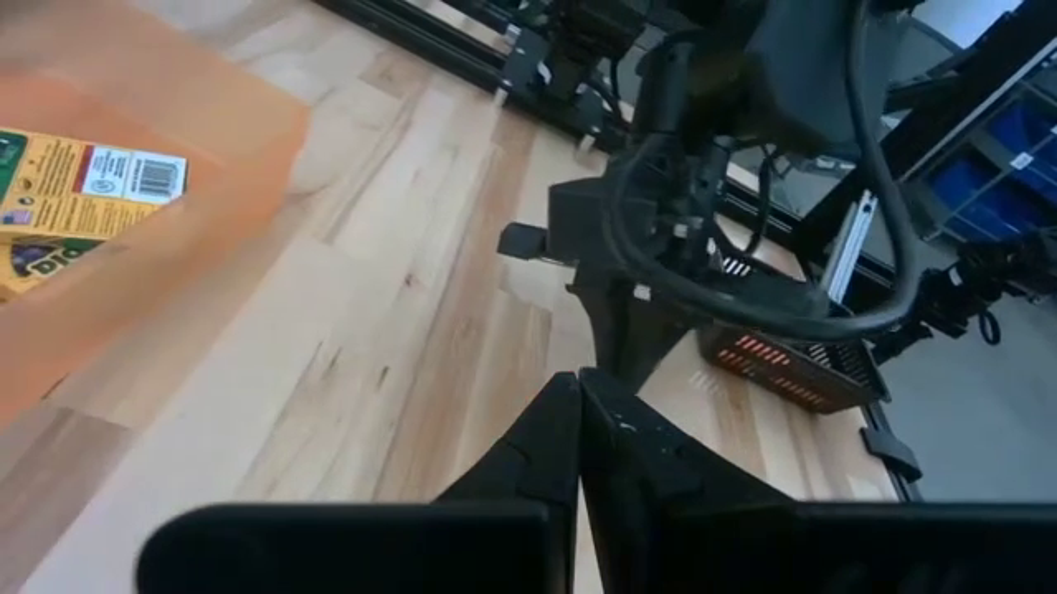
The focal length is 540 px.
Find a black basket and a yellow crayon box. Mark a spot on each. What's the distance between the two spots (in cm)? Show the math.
Black basket: pixel (823, 377), depth: about 41.4 cm
Yellow crayon box: pixel (83, 188), depth: about 25.7 cm
Offset across the image: about 45.9 cm
Depth offset = 41.4 - 25.7 = 15.7 cm
Total distance = sqrt(offset across the image^2 + depth offset^2) = sqrt(45.9^2 + 15.7^2) = 48.5 cm
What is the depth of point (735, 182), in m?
0.681
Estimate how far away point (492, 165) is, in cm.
48.5
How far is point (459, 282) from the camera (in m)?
0.365
